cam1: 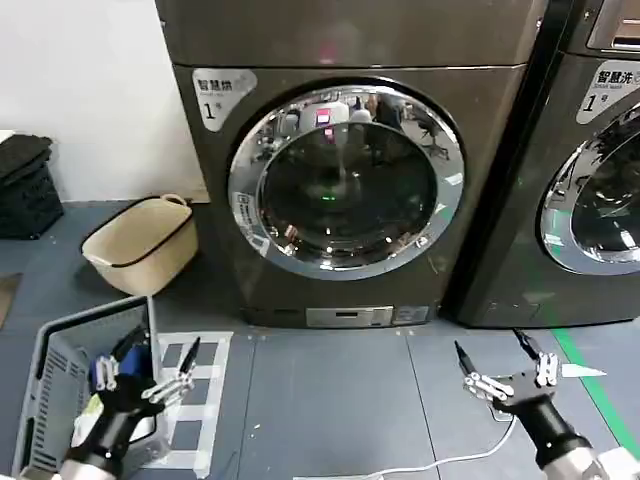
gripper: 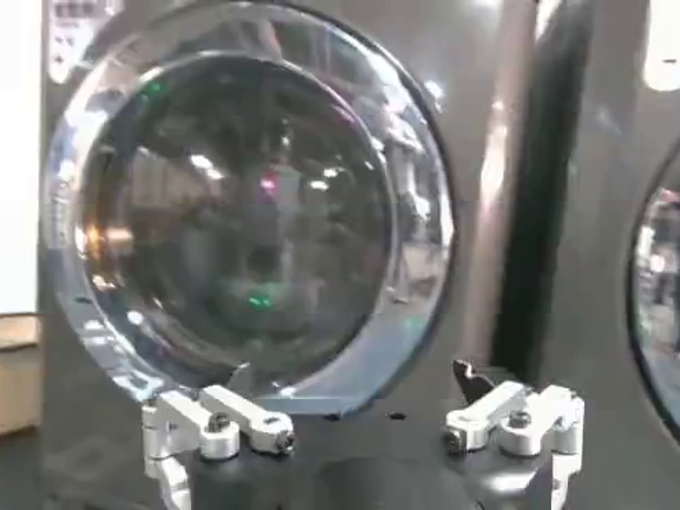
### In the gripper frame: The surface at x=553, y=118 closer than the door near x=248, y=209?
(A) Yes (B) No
A

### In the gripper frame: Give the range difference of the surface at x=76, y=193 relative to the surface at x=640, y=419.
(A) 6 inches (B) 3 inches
A

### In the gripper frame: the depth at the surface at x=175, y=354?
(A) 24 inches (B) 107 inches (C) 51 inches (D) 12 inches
A

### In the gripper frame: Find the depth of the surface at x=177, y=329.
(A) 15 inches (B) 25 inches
B

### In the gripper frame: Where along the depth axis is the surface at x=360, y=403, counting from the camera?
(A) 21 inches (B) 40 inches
A

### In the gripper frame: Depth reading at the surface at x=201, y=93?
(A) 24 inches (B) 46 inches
A

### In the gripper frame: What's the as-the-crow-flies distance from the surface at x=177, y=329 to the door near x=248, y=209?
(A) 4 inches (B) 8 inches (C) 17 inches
B

